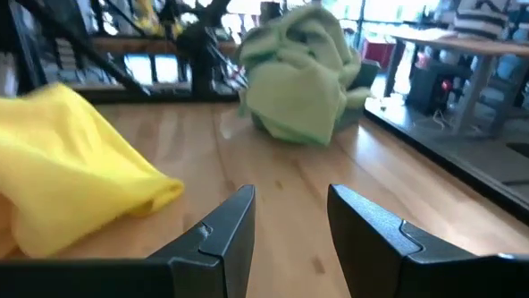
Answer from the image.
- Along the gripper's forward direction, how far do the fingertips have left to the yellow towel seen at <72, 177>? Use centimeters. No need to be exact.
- About 12 centimeters, forward only.
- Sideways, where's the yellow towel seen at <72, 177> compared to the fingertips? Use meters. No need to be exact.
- Should be 0.18 meters left.
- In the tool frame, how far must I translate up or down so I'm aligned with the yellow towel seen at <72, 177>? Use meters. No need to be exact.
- It's 0.05 meters down.
